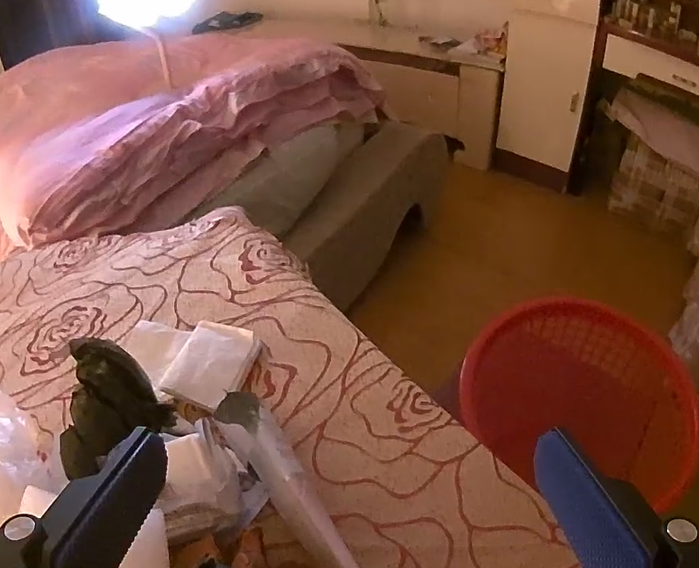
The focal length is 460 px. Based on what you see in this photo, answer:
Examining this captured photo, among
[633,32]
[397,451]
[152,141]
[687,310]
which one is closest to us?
[397,451]

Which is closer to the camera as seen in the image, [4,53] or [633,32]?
[633,32]

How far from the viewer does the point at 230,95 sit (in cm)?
76.7

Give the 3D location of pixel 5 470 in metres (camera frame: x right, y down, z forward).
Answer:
(-0.167, 0.087, 0.162)

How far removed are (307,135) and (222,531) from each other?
0.849 metres

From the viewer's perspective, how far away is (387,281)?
1.189 metres

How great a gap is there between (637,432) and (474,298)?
2.622 ft

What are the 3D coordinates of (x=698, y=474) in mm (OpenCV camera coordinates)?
(739, 389, 697)

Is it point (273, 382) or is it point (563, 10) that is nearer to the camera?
point (273, 382)

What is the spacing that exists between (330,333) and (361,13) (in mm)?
2088

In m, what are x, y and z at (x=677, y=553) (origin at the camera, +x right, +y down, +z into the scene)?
(0.056, 0.044, 0.052)

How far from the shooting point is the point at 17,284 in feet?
1.247

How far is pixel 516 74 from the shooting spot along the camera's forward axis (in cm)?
131.0

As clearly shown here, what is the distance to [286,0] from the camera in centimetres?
209.8

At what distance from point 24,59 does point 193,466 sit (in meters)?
3.756

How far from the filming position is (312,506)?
17.4cm

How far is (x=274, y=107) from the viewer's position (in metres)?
0.850

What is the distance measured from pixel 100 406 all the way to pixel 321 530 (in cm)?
12.0

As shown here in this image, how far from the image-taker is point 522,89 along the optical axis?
1.331 meters

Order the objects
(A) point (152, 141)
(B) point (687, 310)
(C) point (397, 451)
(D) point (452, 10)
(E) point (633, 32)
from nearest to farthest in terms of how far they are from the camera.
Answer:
(C) point (397, 451)
(A) point (152, 141)
(B) point (687, 310)
(E) point (633, 32)
(D) point (452, 10)

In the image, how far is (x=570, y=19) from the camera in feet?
3.531

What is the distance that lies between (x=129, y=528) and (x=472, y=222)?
137.6 cm

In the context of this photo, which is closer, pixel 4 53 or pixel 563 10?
pixel 563 10
